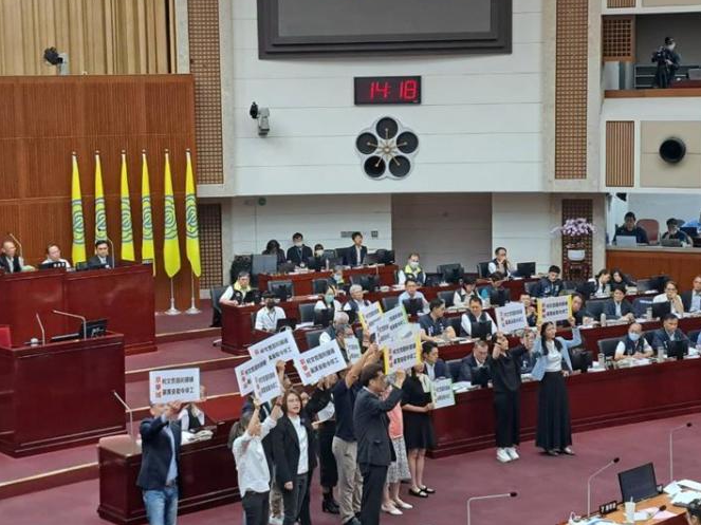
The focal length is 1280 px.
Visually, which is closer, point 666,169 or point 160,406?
point 160,406

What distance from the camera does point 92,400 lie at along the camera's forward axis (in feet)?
44.0

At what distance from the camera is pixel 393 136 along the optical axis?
2214 cm

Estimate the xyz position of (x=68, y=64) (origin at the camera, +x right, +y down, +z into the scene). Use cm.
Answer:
(-464, -325, 2073)

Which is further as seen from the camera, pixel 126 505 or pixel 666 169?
pixel 666 169

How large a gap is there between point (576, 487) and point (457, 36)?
10.9m

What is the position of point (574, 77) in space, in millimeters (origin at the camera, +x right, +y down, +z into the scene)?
(3840, -3174, 21968)

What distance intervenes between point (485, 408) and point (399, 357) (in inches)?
112

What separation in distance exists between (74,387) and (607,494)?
5.48 meters

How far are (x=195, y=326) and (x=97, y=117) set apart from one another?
3.76 meters

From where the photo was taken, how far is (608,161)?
874 inches

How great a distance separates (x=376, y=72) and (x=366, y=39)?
0.71 meters

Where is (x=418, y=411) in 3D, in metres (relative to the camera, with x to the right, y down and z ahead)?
(0.64, 1.42, 12.23)

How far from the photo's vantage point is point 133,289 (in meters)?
16.6

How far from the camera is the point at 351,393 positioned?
11.0 m

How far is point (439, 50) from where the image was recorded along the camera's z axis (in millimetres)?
21789

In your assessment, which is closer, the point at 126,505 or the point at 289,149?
the point at 126,505

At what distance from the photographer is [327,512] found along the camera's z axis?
11700 mm

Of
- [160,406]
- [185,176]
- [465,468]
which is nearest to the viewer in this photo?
[160,406]

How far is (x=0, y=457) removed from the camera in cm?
1284

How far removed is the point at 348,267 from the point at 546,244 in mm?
4667

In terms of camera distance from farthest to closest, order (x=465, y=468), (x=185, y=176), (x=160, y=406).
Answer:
(x=185, y=176)
(x=465, y=468)
(x=160, y=406)

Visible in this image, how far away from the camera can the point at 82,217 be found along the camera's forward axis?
1975 cm
